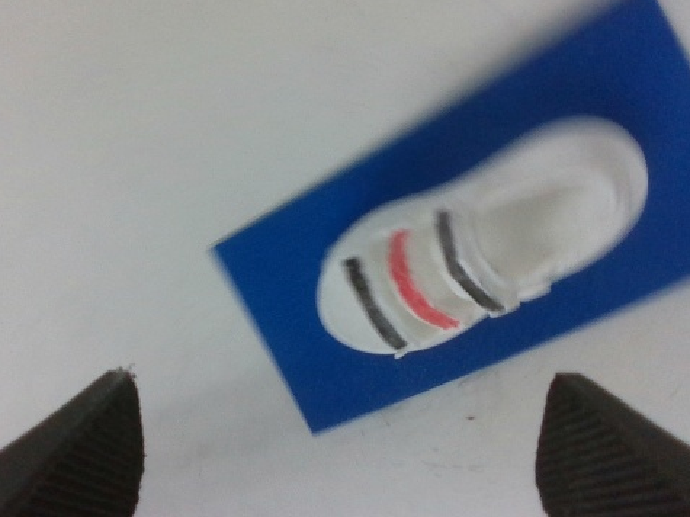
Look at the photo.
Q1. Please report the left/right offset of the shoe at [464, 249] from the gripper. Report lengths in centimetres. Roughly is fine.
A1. 5 cm right

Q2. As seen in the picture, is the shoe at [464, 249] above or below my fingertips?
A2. above

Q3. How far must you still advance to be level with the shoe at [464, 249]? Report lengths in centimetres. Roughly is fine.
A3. 10 cm

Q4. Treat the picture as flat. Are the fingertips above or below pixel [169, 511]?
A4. above

